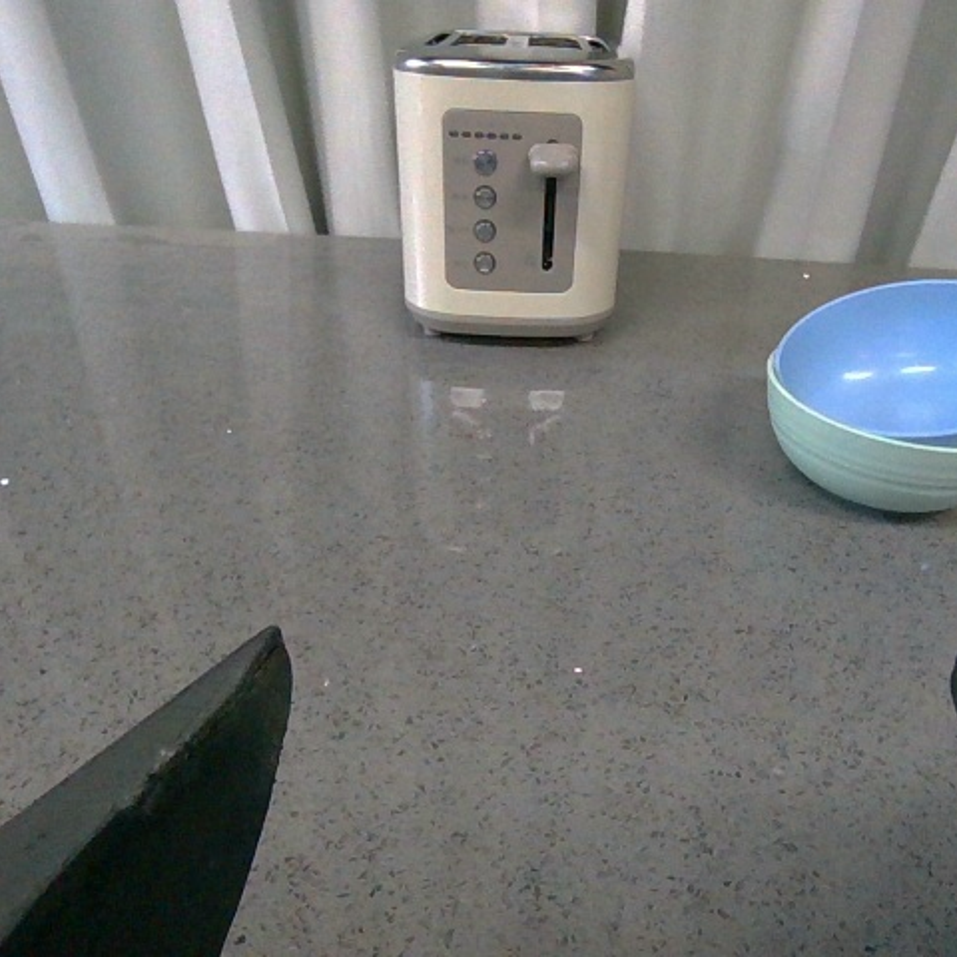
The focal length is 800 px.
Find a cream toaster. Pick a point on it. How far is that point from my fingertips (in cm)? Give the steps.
Where the fingertips would meet: at (609, 658), depth: about 10.2 cm
Cream toaster: at (511, 120), depth: about 47.3 cm
Ahead = object depth - fingertip depth = 47.3 - 10.2 = 37.1 cm
Right of the fingertips: about -2.6 cm
Down from the fingertips: about -24.2 cm
Total distance = sqrt(ahead^2 + right^2 + down^2) = sqrt(37.1^2 + (-2.6)^2 + (-24.2)^2) = 44.4 cm
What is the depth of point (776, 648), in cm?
31.7
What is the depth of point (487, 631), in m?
0.318
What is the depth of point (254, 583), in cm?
33.8
